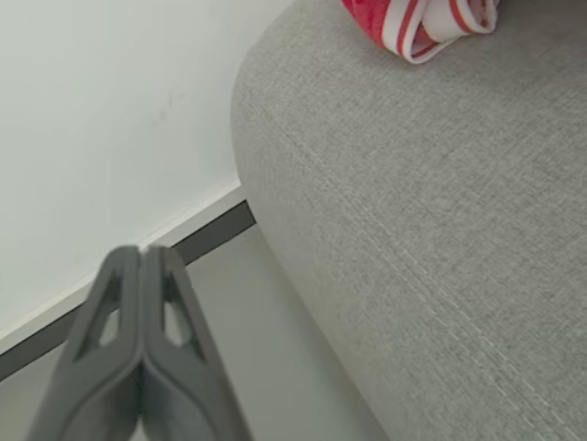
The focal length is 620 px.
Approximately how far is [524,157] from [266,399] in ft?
1.481

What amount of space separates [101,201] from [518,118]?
55.3 centimetres

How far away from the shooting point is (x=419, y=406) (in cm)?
26.3

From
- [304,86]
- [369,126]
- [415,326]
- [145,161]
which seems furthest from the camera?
[145,161]

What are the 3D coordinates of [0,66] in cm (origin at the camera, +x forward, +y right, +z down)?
(58.9, -30.0, -16.1)

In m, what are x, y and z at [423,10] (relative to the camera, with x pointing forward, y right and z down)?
(0.298, 0.057, -0.095)

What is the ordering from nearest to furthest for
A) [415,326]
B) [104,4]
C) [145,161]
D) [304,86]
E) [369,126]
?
[415,326]
[369,126]
[304,86]
[104,4]
[145,161]

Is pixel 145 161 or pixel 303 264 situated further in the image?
pixel 145 161

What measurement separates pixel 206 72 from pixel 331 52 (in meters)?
0.350

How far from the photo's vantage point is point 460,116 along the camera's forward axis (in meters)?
0.279

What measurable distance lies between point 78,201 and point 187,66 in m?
0.205

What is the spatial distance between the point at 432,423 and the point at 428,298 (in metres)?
0.049

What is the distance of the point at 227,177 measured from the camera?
0.766 metres

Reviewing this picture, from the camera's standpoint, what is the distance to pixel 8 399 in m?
0.770

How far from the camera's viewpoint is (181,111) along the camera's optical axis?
0.698m

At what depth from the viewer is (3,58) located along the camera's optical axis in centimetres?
58.6

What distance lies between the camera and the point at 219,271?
793mm

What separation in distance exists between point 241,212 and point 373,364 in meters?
0.512

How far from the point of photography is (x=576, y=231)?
0.735 feet

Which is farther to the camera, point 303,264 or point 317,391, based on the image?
point 317,391

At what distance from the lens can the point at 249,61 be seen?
1.438ft

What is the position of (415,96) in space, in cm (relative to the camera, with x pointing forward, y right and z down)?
(30.1, 5.4, -5.7)
